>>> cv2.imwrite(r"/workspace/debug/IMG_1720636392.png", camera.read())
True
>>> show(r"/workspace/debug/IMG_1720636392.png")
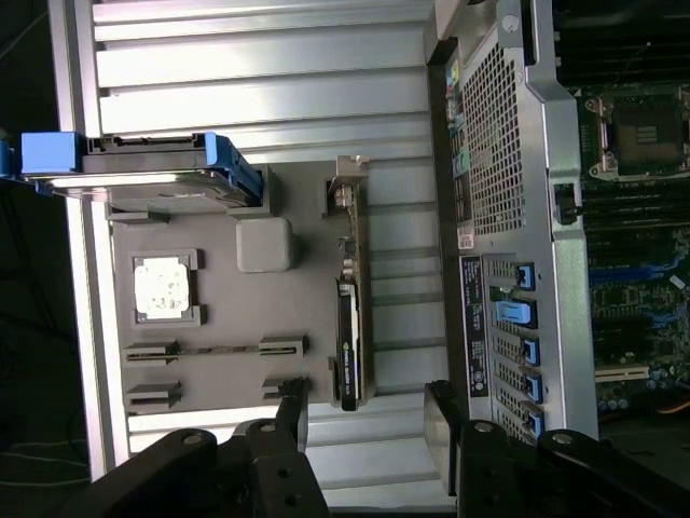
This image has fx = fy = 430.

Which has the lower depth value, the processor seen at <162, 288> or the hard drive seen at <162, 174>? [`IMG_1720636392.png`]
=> The hard drive.
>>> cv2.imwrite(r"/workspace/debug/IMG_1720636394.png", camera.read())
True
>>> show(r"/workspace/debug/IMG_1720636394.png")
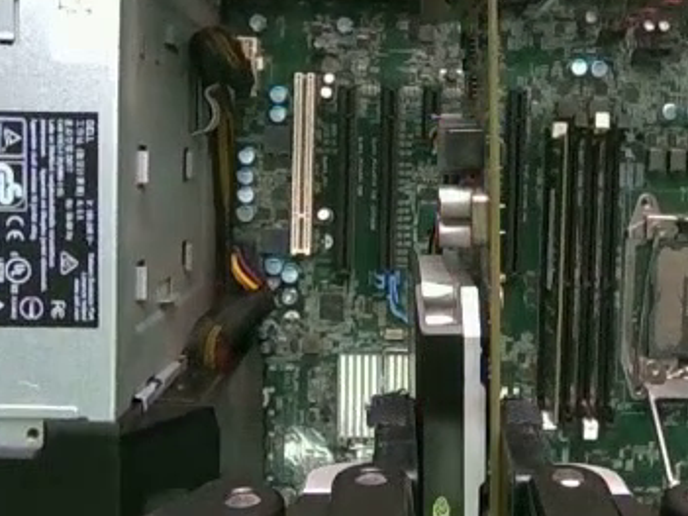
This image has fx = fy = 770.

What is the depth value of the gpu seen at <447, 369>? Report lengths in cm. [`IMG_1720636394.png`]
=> 13 centimeters.
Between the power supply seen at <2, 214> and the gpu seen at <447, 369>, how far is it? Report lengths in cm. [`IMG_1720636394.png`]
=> 16 centimeters.
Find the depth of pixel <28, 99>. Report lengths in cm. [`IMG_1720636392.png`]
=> 125 centimeters.
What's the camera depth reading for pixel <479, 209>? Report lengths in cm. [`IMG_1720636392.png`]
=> 30 centimeters.
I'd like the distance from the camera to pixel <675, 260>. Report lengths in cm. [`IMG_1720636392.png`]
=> 35 centimeters.
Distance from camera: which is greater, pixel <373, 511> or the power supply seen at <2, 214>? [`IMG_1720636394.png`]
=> The power supply seen at <2, 214>.
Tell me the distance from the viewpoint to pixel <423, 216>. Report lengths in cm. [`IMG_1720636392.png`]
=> 38 centimeters.
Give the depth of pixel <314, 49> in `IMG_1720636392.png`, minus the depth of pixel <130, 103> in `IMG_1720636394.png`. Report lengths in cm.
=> 13 centimeters.
